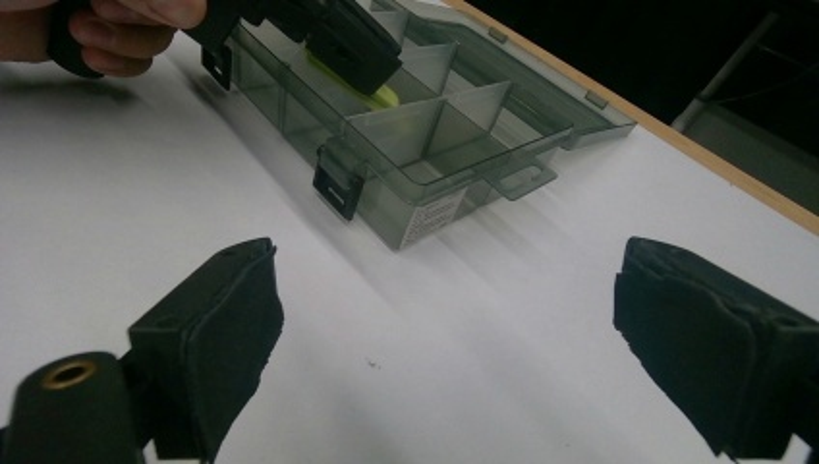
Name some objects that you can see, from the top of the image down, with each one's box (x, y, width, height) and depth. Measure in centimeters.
1. transparent plastic compartment box: [228, 0, 406, 249]; 21.0 cm
2. yellow-green object: [307, 52, 93, 58]; 21.5 cm

